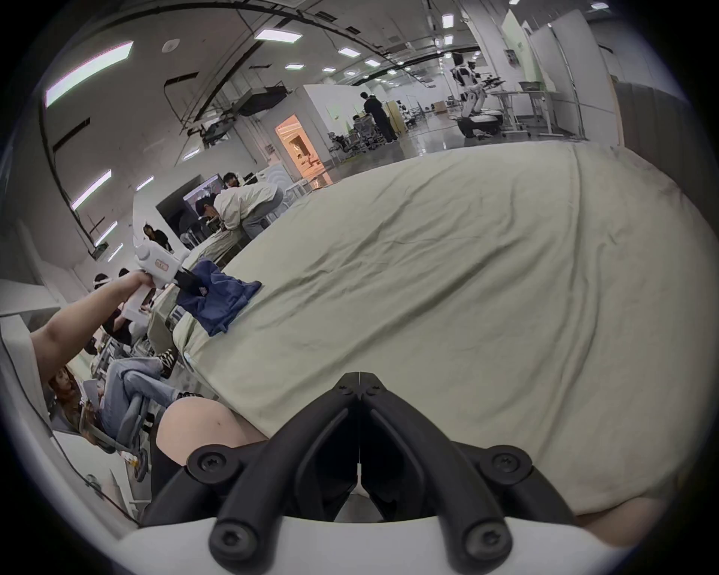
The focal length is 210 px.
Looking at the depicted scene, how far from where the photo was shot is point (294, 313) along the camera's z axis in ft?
1.23

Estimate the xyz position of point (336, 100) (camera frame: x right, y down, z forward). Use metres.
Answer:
(-0.834, -6.774, 5.714)

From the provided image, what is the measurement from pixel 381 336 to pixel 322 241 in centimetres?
37.3

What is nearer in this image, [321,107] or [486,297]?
[486,297]

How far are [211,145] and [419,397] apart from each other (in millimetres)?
8887

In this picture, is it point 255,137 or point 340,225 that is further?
point 255,137

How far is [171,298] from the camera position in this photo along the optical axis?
3.871 ft

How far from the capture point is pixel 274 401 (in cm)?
24.8

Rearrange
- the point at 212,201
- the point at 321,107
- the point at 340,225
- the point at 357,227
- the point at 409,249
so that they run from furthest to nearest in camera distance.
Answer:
the point at 321,107
the point at 212,201
the point at 340,225
the point at 357,227
the point at 409,249

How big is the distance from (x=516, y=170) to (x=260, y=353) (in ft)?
2.49

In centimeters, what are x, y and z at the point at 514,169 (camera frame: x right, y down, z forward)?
(43.9, -33.7, 43.8)

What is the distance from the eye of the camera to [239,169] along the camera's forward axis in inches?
238.77

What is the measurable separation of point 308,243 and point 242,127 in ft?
27.54

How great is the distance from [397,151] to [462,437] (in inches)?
198.47

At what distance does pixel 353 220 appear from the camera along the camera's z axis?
58.1cm

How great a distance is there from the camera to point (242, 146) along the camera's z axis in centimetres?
595.0

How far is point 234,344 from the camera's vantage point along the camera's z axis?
390 millimetres

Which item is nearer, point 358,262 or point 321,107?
point 358,262

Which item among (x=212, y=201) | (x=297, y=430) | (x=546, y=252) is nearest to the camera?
(x=297, y=430)

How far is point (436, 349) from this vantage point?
0.22 metres

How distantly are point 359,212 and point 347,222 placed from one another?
2.13 inches

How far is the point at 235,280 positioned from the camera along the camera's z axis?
0.50m

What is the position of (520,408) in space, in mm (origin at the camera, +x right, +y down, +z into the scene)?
(142, 106, 133)
